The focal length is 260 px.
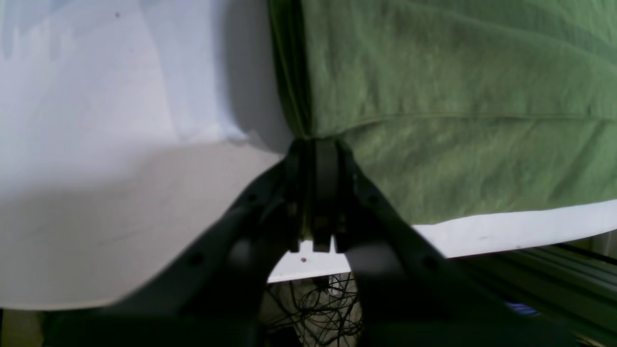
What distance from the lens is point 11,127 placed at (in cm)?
10.3

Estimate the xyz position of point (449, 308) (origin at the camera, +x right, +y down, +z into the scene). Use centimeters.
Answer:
(2.7, 2.6, 5.1)

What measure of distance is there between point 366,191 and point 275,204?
0.100 feet

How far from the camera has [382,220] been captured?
75 mm

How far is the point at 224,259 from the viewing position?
62 mm

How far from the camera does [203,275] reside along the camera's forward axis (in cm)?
5.7

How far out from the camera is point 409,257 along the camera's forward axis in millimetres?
63

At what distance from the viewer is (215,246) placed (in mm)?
65

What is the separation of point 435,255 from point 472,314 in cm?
1.5

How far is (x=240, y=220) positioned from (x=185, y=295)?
25mm

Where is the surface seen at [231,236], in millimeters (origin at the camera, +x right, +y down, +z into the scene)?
(-21, 16, 67)

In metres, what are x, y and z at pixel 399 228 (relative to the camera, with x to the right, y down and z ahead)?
(0.024, 0.014, 0.072)

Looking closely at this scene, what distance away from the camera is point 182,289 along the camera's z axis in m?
0.054

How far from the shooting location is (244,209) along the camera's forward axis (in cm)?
7.9

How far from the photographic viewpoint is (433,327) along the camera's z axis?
0.136ft

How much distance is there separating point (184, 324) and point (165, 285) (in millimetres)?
17
